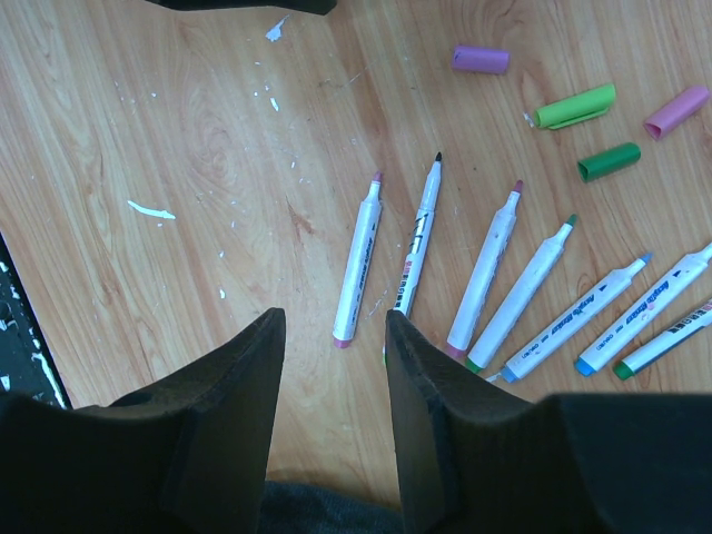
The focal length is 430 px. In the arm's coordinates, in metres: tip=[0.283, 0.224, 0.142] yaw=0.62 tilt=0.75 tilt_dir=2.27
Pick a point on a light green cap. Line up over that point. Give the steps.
Light green cap: pixel (590, 105)
Where the gripper would land: (356, 273)
Gap right in the image ≈ 0.131 m
Gap up in the image ≈ 0.097 m
Image right, in the arm's axes = (cos(yaw), sin(yaw)) = (cos(0.62), sin(0.62)) = (0.814, 0.581)
Image up, in the arm's axes = (-sin(yaw), cos(yaw)) = (-0.581, 0.814)
Move = gap right × image right + gap up × image up = 0.131 × (0.814, 0.581) + 0.097 × (-0.581, 0.814) = (0.050, 0.155) m
New position = tip + move = (0.283, 0.224) + (0.050, 0.155) = (0.333, 0.379) m
Distance to move = √(0.050² + 0.155²) = 0.163 m
Lined up already (within 0.02 m)? 0.163 ≥ 0.02, so no
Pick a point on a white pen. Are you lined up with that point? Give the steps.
White pen: pixel (646, 308)
Where the gripper would land: (356, 273)
Gap right in the image ≈ 0.171 m
Gap up in the image ≈ -0.019 m
Image right, in the arm's axes = (cos(yaw), sin(yaw)) = (cos(0.62), sin(0.62)) = (0.814, 0.581)
Image up, in the arm's axes = (-sin(yaw), cos(yaw)) = (-0.581, 0.814)
Move = gap right × image right + gap up × image up = 0.171 × (0.814, 0.581) + (-0.019) × (-0.581, 0.814) = (0.150, 0.084) m
New position = tip + move = (0.283, 0.224) + (0.150, 0.084) = (0.433, 0.308) m
Distance to move = √(0.150² + 0.084²) = 0.172 m
Lined up (within 0.02 m)? 0.172 ≥ 0.02, so no
